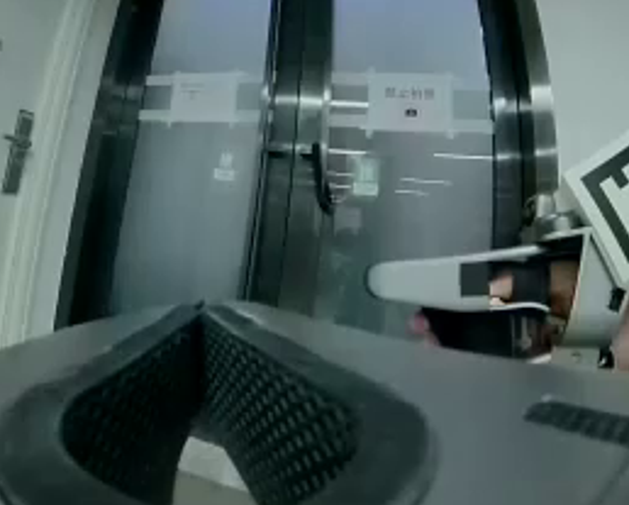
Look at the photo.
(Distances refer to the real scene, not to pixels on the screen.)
The direct distance between point [383, 384] and point [305, 445] works out to 21 mm.
The nearer to the camera, of the lock at [15, 154] and point [383, 384], is point [383, 384].
Point [154, 262] sits 1535 mm from the camera.
The camera is separated from point [30, 62] by 966 mm.
The camera sees point [40, 150] at a depth of 1119 mm.
